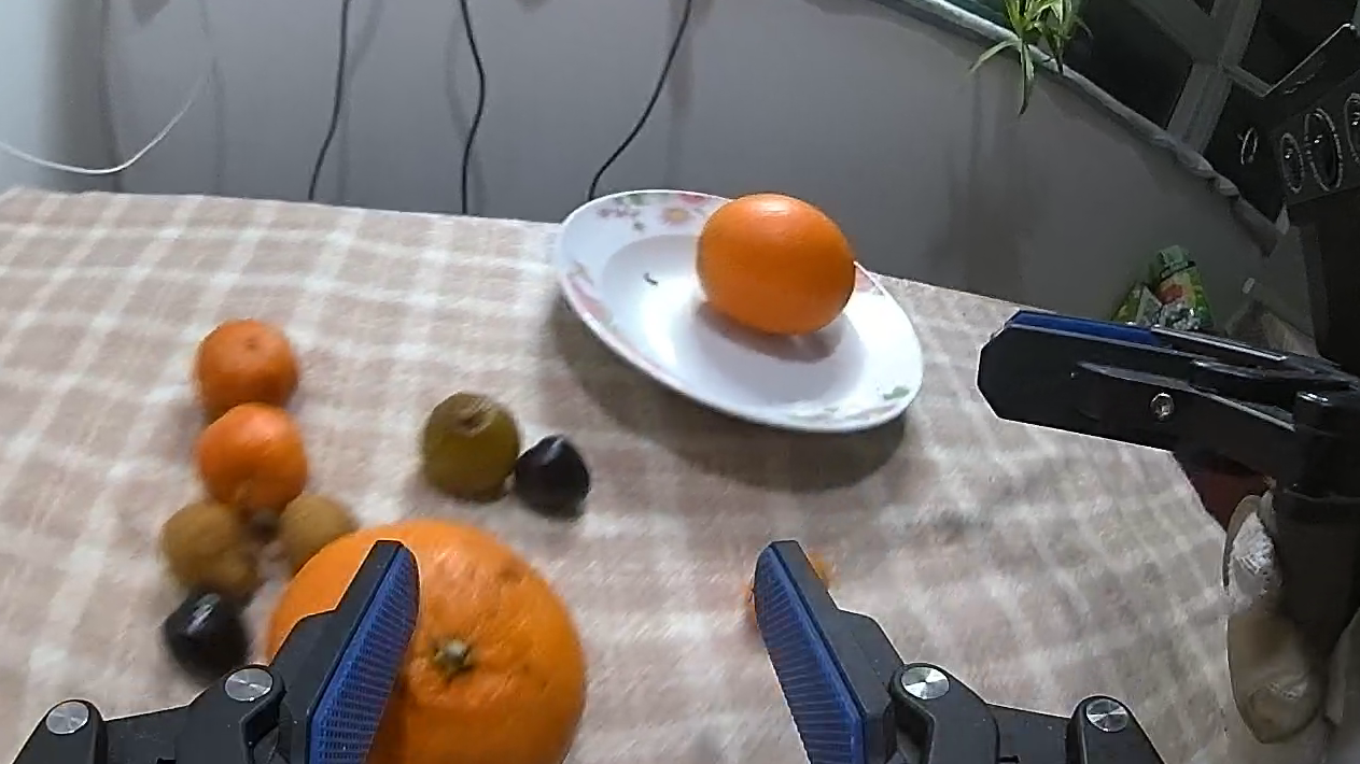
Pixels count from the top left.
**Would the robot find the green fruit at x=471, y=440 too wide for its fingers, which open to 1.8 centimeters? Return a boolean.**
true

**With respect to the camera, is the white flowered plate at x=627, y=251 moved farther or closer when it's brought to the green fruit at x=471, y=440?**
closer

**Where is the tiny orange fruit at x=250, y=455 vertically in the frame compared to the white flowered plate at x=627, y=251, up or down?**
down

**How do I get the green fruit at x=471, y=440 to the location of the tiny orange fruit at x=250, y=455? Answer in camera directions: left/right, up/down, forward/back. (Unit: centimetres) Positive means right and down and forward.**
-6.2, 0.3, -2.9

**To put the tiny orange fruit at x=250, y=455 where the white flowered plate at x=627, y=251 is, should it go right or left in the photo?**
right

